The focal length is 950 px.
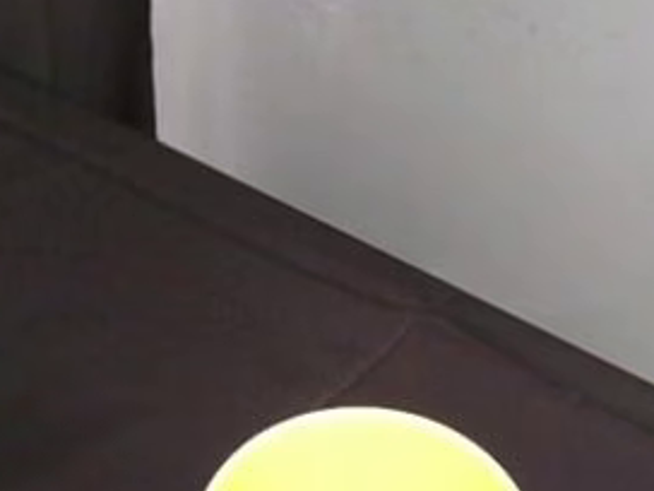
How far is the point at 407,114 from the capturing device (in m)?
0.839

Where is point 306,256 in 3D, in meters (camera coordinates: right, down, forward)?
(-0.012, 0.007, 0.535)

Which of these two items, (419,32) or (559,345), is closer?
(559,345)

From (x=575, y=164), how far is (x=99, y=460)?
48.0 cm

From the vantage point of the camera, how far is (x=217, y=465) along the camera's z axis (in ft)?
1.293

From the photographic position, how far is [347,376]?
0.449 meters

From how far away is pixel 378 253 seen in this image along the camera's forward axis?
53.9cm

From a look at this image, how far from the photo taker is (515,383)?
17.77 inches

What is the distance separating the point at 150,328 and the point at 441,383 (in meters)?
0.146

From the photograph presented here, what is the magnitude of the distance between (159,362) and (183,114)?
63.2cm

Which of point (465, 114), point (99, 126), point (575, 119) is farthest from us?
point (465, 114)

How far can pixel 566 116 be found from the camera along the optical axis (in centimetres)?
73.6

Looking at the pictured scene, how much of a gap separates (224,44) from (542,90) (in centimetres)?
35.4

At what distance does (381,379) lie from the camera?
0.449 meters

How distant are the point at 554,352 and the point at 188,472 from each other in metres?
0.195

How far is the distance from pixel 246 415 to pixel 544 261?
43.5cm

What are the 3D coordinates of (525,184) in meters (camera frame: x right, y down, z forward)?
(0.160, -0.048, 0.782)

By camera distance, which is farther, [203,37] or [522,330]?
[203,37]

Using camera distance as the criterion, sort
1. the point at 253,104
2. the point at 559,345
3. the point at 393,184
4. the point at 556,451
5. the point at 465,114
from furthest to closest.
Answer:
the point at 253,104 → the point at 393,184 → the point at 465,114 → the point at 559,345 → the point at 556,451

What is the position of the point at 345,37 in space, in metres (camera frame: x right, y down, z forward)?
(0.015, -0.180, 0.856)

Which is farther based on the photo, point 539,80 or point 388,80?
point 388,80

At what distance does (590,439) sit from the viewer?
0.422 m

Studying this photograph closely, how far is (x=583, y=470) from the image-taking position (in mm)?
405
